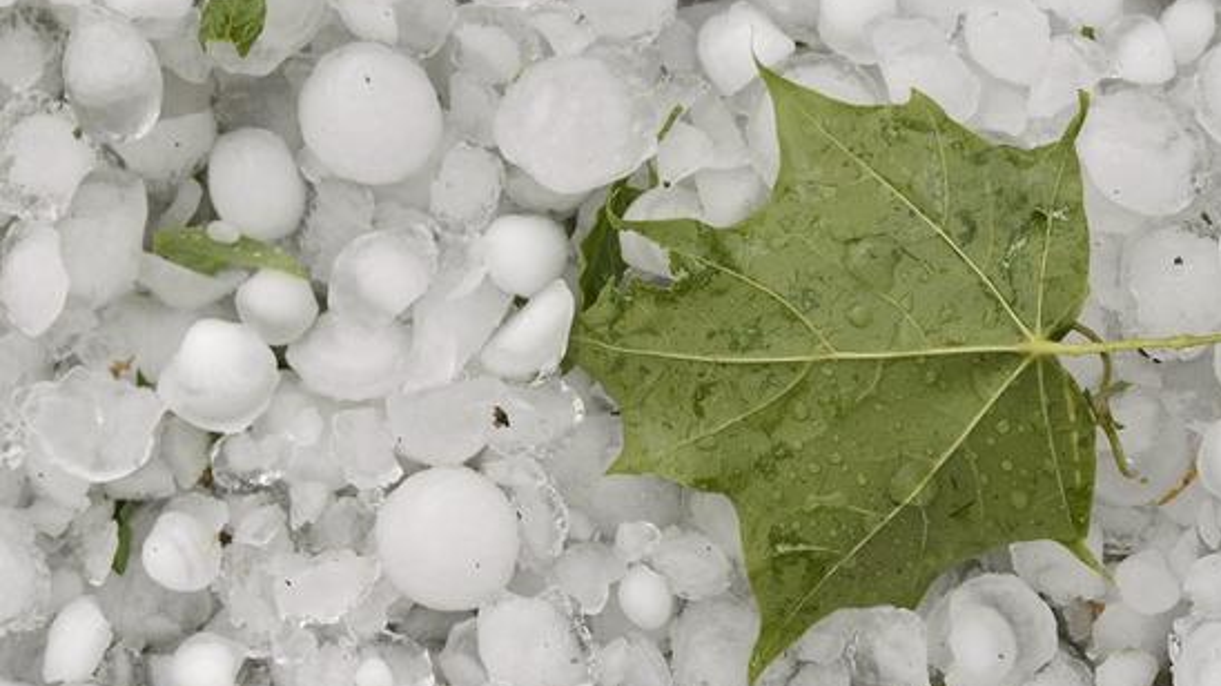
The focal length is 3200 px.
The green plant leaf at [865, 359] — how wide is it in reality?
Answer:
Approximately 99mm
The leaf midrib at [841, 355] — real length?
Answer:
Approximately 85mm
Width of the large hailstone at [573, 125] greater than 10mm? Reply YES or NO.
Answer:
YES
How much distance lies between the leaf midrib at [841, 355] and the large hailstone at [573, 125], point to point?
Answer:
Approximately 62mm
